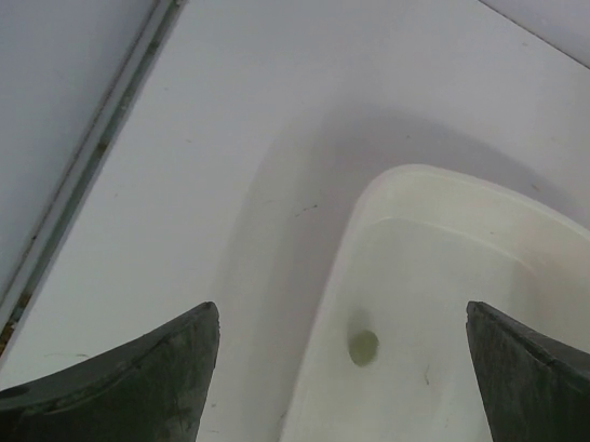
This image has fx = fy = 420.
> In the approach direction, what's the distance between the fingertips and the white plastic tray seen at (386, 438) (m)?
0.042 m
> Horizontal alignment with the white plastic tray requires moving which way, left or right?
right
